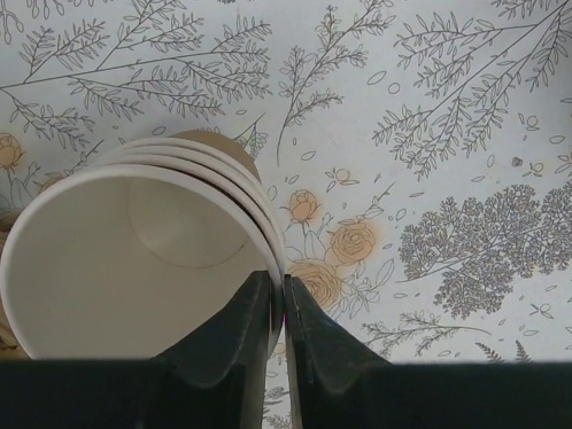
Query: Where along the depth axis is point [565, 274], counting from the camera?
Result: 292 millimetres.
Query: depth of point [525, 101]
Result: 252 millimetres.
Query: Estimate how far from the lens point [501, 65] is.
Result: 246 millimetres.
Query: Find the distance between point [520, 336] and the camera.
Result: 308 millimetres.
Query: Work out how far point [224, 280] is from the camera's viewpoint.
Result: 218 millimetres.
